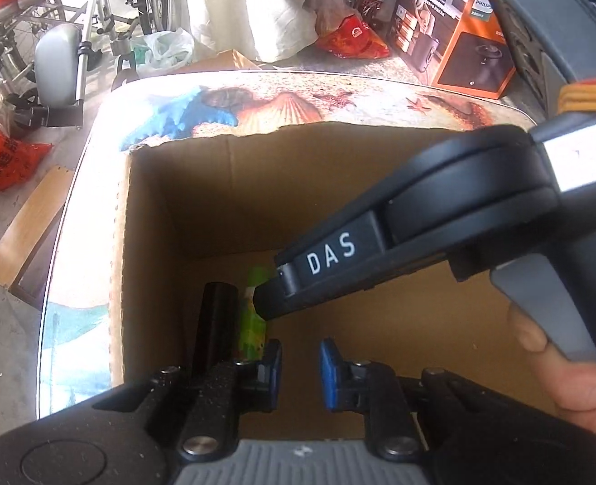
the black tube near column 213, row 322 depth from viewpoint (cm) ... 19.8
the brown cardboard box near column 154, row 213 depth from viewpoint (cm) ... 17.0
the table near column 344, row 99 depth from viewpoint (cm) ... 36.2
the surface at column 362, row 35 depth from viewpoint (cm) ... 116.7
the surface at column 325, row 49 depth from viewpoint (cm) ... 123.1
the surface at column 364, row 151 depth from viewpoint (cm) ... 18.0
